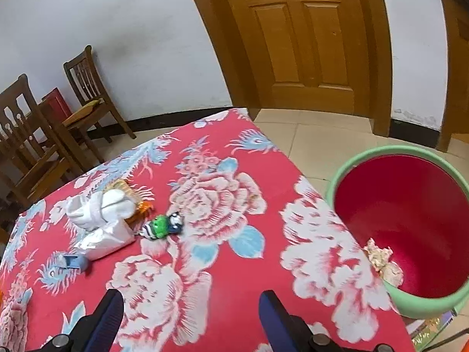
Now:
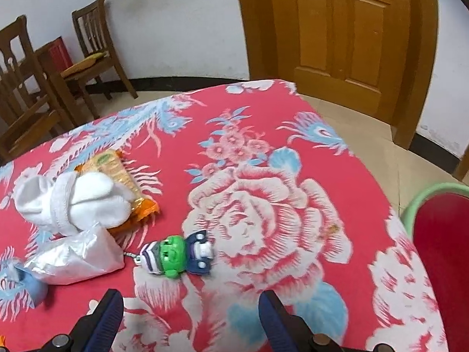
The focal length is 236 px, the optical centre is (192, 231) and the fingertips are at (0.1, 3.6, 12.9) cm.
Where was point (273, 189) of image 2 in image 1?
[218, 184]
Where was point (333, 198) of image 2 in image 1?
[256, 180]
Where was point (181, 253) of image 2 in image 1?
[164, 223]
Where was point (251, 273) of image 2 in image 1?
[204, 228]
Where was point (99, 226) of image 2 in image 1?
[118, 216]
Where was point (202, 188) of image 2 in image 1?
[177, 192]
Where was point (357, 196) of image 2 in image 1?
[274, 175]
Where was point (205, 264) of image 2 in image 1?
[178, 226]
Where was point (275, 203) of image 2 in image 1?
[219, 190]
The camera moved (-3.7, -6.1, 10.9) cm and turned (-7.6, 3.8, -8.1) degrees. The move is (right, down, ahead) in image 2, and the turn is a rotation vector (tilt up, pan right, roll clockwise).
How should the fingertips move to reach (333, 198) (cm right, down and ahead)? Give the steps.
Same point in image 1: (256, 180)
Lens distortion: too large to triangulate
Depth ≈ 15.3 cm
Right of the camera ≈ 10.5 cm
Down from the camera ≈ -2.5 cm
From the fingertips = (right, down, depth) − fingertips = (10.5, -2.5, 15.3) − (0.1, 3.6, 12.9) = (10.4, -6.1, 2.4) cm
Between the fingers? no
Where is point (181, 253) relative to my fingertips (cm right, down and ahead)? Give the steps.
Same point in image 1: (164, 223)
Lens distortion: small
Without the rotation = (164, 223) rotated by (7.6, -3.8, 8.1) degrees = (151, 186)
Disparity in y = 186 − 253 = -67 px
Pixels from centre = 186 − 231 = -45 px
Depth = (focal length × move down − pixels from centre × move ahead) ÷ disparity = (236 × (-6.1) − (-45) × 10.9) ÷ (-67) = (-1439.6 − (-490.5)) ÷ (-67) = -949.1 ÷ (-67) = 14.2 cm
Right of the camera = (x − centre x) × depth ÷ focal length = (181 − 192) × 14.2 ÷ 236 = -0.7 cm
Down from the camera = (y − centre y) × depth ÷ focal length = (253 − 231) × 14.2 ÷ 236 = 1.3 cm
From the fingertips = (right, down, depth) − fingertips = (-0.7, 1.3, 14.2) − (0.1, 3.6, 12.9) = (-0.8, -2.3, 1.3) cm
Between the fingers? no
